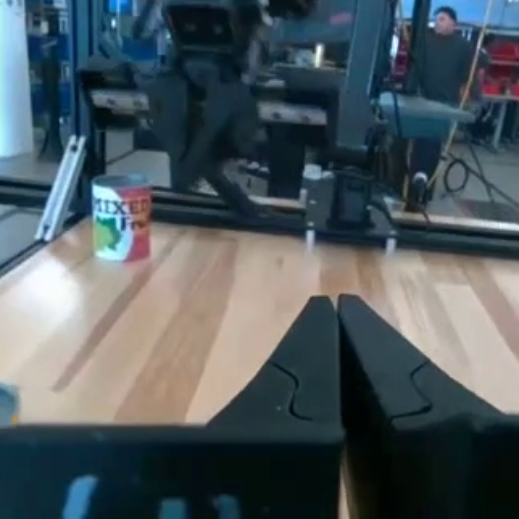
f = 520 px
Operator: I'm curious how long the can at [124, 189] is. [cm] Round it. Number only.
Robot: 10
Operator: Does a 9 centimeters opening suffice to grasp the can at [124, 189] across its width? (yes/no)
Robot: Yes
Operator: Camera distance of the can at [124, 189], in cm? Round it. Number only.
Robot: 58
